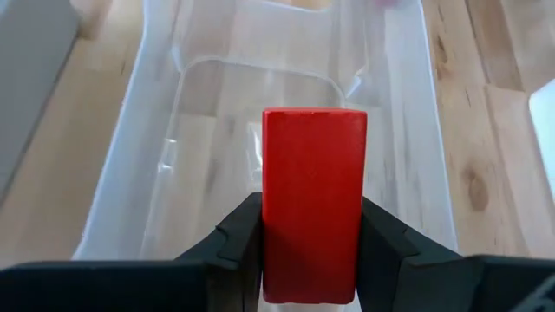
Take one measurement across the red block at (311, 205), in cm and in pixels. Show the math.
Actual size ≈ 2.9 cm
Edge pixels: (262, 205), (360, 206)
Size in pixels = sqrt((360 - 262)^2 + (206 - 205)^2) = 98 px
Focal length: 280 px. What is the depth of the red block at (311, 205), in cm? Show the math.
Depth = focal length * actual size / size in pixels = 280 * 2.9 / 98 = 8.3 cm
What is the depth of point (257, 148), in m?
0.192
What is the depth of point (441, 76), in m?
0.245
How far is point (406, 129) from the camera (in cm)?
22.0
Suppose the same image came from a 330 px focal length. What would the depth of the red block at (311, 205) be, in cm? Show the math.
Depth = focal length * actual size / size in pixels = 330 * 2.9 / 98 = 9.8 cm
